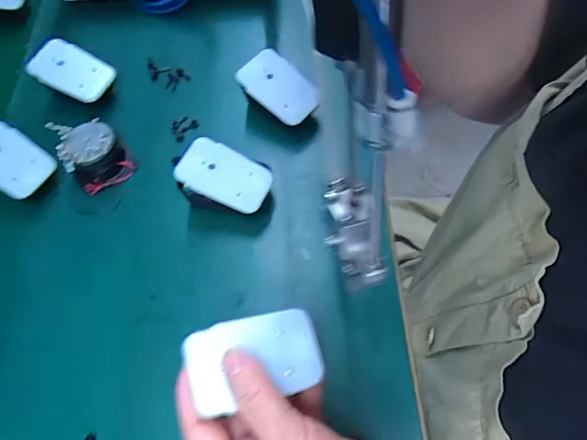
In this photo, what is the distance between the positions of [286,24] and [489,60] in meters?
0.249

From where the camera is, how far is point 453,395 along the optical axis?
24.7cm

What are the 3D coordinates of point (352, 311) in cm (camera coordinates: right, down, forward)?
(4.2, 6.6, 33.8)

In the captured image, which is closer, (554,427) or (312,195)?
(554,427)

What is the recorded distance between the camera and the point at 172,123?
429 mm

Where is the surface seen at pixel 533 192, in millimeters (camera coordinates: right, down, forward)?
(118, -13, 235)

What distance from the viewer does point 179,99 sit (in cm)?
45.1

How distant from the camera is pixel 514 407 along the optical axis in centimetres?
19.8

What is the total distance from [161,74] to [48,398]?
0.312 m

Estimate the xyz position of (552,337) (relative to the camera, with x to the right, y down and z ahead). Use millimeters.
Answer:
(112, 50, 207)

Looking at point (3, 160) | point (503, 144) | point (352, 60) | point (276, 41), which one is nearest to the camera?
point (352, 60)

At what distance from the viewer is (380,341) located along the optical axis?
0.333 meters

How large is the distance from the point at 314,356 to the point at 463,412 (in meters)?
0.078

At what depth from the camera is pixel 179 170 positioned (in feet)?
1.164

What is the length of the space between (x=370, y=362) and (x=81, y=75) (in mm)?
356

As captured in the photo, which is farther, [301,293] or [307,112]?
[307,112]

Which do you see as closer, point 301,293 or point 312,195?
point 301,293

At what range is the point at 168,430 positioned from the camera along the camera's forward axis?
324 mm

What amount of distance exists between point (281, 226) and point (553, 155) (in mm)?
208

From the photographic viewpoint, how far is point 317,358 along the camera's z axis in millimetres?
258

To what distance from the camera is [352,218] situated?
0.744ft

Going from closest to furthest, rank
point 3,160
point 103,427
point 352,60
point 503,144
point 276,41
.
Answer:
point 352,60
point 503,144
point 103,427
point 3,160
point 276,41

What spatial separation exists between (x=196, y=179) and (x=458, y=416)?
23.4cm
